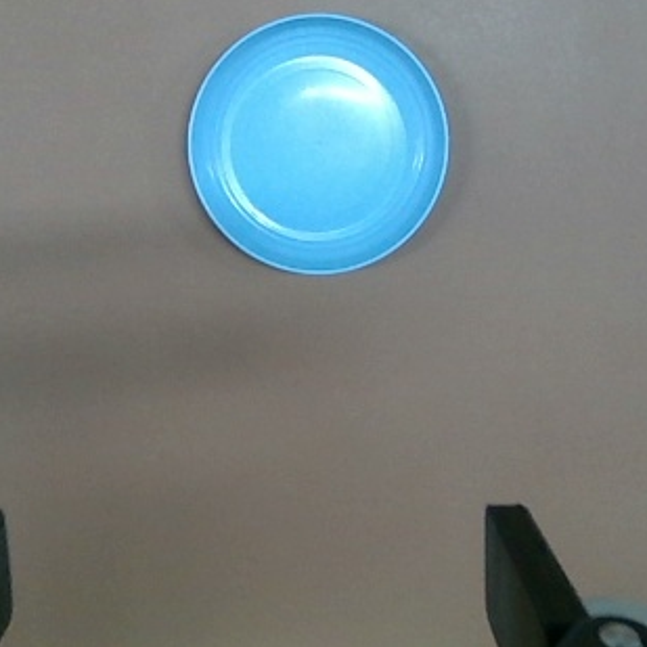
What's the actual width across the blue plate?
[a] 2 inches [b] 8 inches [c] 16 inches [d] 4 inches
[b] 8 inches

